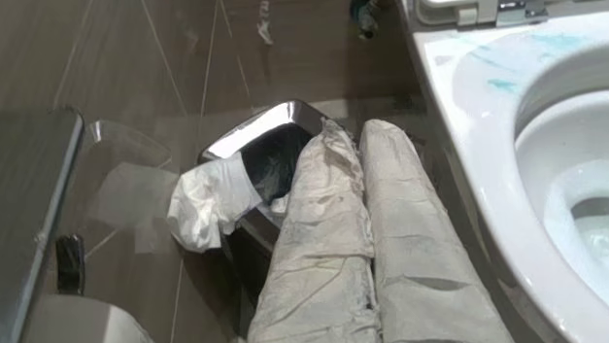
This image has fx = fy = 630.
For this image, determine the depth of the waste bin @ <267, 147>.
about 862 millimetres

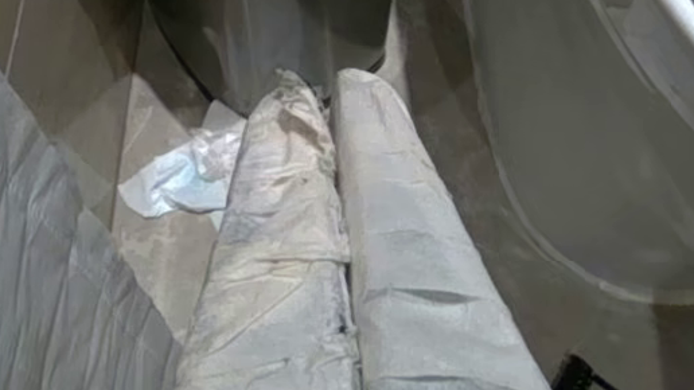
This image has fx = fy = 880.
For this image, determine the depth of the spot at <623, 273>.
about 745 millimetres

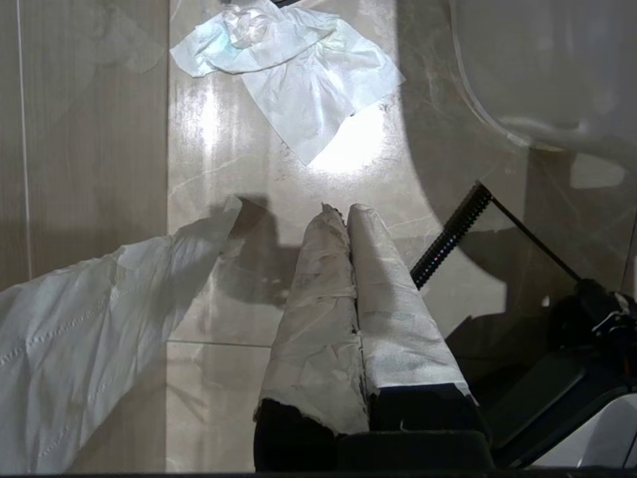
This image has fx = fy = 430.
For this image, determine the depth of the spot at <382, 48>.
about 538 millimetres

